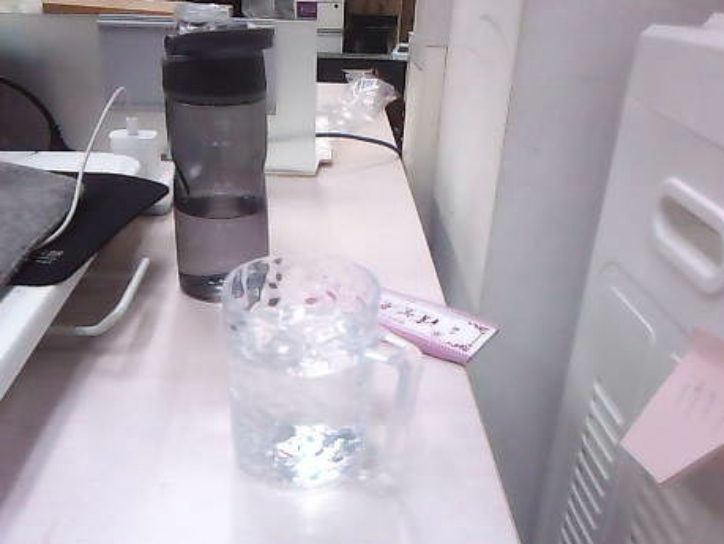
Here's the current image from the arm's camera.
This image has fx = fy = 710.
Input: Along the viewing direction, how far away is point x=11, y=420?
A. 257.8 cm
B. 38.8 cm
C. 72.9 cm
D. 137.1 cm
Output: B.
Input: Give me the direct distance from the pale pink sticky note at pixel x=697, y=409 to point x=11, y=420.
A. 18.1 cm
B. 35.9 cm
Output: B.
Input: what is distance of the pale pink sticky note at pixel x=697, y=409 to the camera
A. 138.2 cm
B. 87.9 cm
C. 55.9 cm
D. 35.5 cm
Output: D.
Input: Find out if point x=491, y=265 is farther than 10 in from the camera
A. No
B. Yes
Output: B.
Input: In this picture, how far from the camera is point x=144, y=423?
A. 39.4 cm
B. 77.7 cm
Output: A.
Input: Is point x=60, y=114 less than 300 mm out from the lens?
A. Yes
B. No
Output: B.
